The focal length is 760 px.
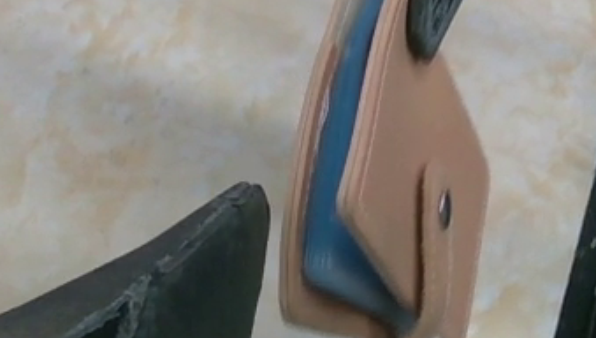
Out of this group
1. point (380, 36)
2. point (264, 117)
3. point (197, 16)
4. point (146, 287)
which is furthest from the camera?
point (197, 16)

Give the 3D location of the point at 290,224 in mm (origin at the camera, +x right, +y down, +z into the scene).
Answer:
(-1, 10, 151)

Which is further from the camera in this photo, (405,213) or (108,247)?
(108,247)

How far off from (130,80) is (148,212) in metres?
0.088

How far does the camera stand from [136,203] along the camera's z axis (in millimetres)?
346

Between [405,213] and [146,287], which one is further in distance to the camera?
[405,213]

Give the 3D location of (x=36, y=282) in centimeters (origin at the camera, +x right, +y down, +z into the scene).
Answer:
(-9.7, 4.2, 31.4)

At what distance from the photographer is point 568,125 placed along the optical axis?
428 millimetres

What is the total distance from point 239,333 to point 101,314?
50mm

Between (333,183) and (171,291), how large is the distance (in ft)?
0.180

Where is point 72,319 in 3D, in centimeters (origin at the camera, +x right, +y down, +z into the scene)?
(-2.3, 1.6, 8.8)

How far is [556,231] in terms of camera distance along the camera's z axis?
36.8 cm

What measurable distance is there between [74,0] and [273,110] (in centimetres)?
13.3

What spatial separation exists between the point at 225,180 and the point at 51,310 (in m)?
0.271

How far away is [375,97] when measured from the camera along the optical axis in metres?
0.153

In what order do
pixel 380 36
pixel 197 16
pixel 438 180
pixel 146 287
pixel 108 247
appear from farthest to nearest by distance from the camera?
pixel 197 16
pixel 108 247
pixel 438 180
pixel 380 36
pixel 146 287

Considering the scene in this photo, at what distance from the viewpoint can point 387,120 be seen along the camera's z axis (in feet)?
0.523

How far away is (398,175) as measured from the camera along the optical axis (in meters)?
0.164

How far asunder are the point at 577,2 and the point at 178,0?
11.31 inches

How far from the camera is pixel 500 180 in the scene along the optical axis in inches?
15.24

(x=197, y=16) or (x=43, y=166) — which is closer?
(x=43, y=166)

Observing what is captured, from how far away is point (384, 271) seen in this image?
0.159 metres

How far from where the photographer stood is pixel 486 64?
460mm
